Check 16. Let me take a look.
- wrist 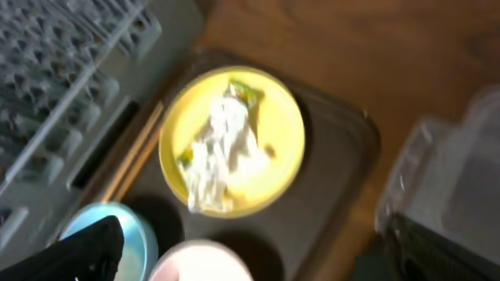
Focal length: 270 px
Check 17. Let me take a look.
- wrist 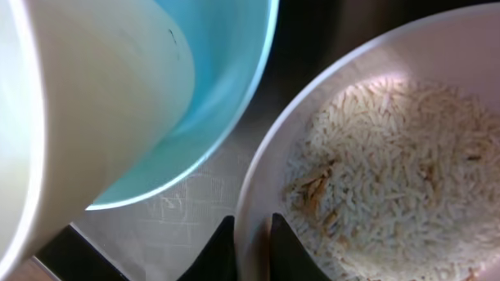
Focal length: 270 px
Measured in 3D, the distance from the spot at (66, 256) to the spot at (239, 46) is fourteen centimetres.
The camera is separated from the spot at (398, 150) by eleven centimetres.
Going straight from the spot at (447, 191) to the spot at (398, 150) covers three centimetres.
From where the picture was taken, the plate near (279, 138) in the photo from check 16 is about thirty-three centimetres away.
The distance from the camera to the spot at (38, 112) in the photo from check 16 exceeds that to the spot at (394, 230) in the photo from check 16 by thirty-three centimetres.
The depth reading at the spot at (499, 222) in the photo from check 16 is twenty-five centimetres.
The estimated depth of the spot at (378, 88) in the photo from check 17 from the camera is ten centimetres.
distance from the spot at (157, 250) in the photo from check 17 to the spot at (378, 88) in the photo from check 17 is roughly thirteen centimetres
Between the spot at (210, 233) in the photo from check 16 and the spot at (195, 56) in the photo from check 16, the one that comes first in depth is the spot at (210, 233) in the photo from check 16.
